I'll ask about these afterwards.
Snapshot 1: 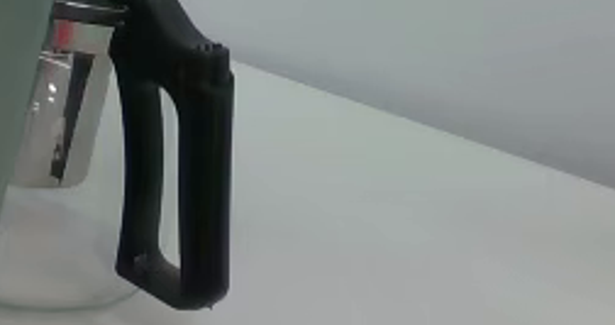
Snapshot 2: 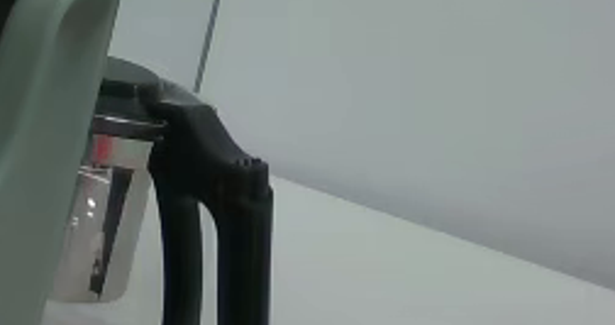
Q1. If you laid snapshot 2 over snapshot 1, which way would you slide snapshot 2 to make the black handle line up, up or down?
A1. up

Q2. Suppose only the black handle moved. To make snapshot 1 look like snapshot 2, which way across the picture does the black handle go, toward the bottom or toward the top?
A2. toward the bottom

